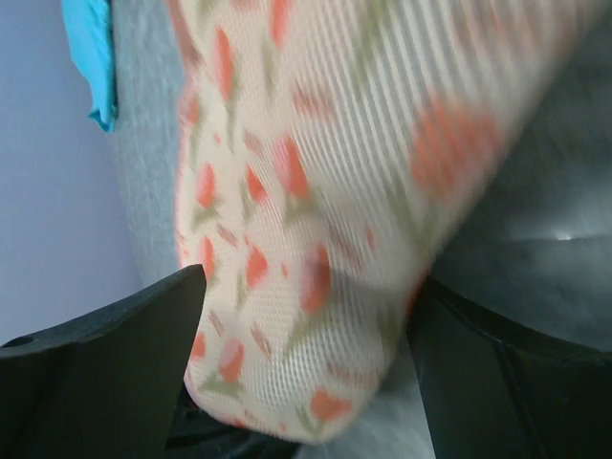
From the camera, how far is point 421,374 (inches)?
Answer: ~4.7 in
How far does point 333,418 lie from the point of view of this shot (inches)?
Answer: ~6.0 in
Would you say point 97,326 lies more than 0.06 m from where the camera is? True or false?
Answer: true
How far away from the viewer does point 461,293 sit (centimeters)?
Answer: ~13.8 cm
